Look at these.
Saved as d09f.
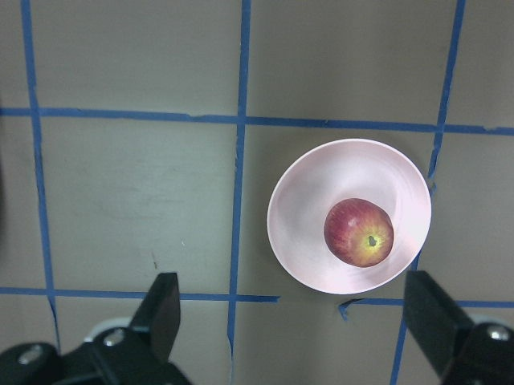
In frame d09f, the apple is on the right.
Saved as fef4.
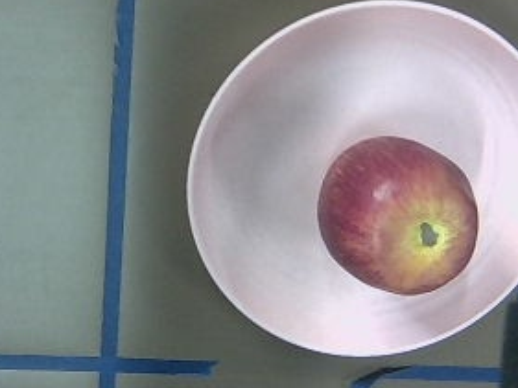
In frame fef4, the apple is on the right.
